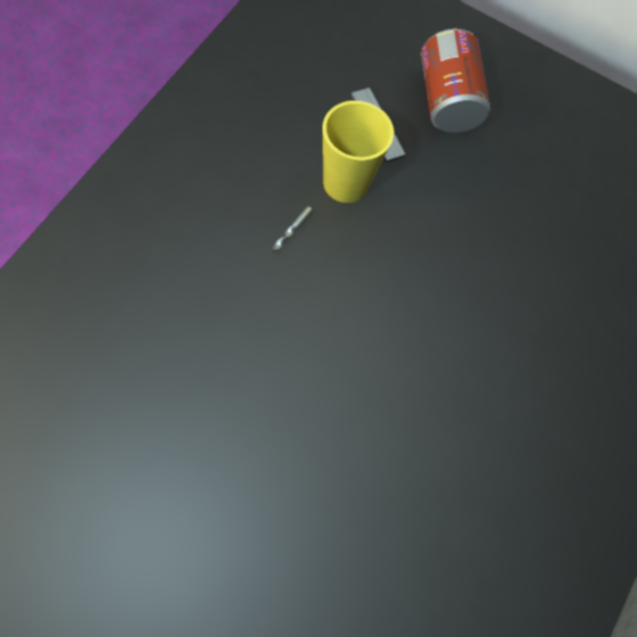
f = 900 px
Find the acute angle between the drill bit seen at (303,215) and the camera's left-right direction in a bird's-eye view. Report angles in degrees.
55
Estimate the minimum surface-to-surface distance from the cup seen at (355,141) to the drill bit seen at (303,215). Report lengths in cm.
3.2
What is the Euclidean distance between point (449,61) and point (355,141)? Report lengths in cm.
16.1
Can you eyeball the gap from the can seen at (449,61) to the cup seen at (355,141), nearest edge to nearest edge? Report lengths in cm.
10.1
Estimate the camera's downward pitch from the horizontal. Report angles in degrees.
65
